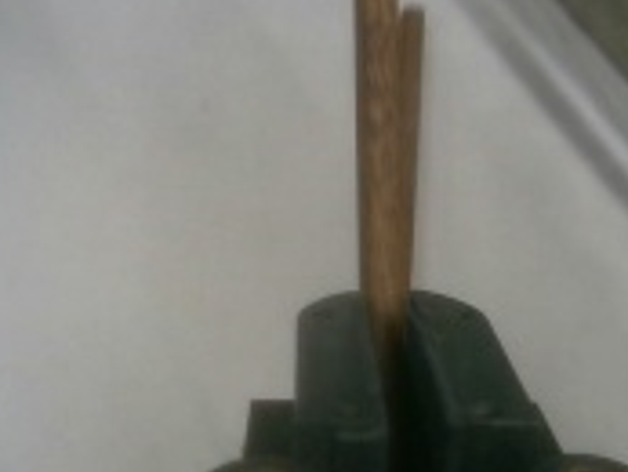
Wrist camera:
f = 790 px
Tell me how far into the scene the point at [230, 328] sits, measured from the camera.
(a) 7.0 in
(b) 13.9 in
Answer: (a)
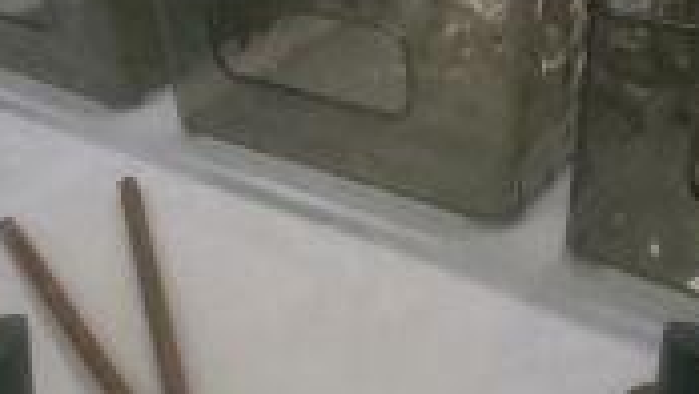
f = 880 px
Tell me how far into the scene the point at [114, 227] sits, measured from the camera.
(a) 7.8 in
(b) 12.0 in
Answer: (b)
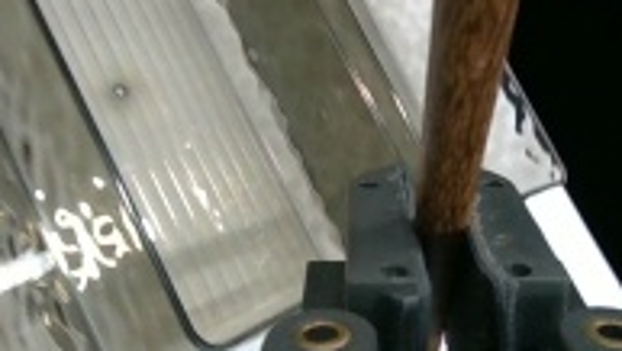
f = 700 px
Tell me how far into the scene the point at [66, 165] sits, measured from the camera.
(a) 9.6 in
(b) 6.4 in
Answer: (a)
